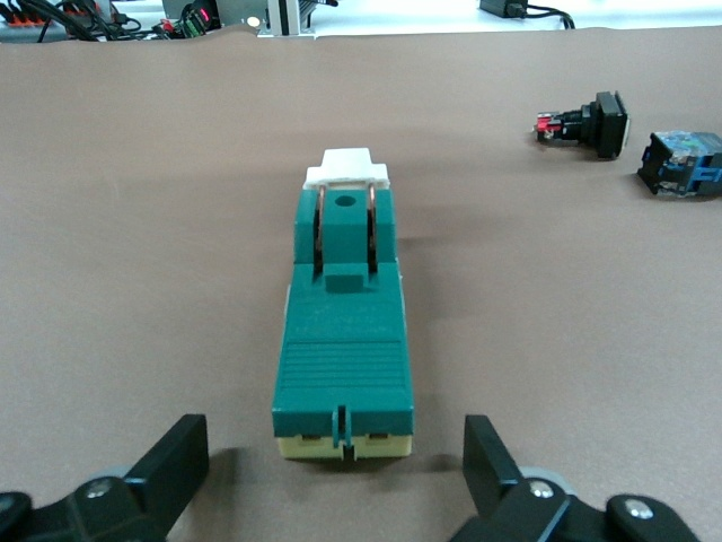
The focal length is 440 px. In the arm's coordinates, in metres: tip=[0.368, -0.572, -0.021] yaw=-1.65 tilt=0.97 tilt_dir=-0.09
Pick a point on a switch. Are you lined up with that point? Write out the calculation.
Switch: pixel (344, 328)
Where the gripper would land if lowered straight down: (337, 441)
Error right in the picture ≈ 0.004 m
Error up in the picture ≈ 0.019 m
Picture right, in the arm's axes = (cos(yaw), sin(yaw)) = (cos(-1.65), sin(-1.65)) = (-0.079, -0.997)
Picture up, in the arm's axes = (-sin(yaw), cos(yaw)) = (0.997, -0.079)
Move = error right * picture right + error up * picture up = 0.004 * (-0.079, -0.997) + 0.019 * (0.997, -0.079) = (0.019, -0.005) m
Target = tip + move = (0.368, -0.572) + (0.019, -0.005) = (0.387, -0.577) m
Length of the move = sqrt(0.019^2 + (-0.005)^2) = 0.01965 m
Lined up (within 0.02 m)? 0.01965 < 0.02, so yes
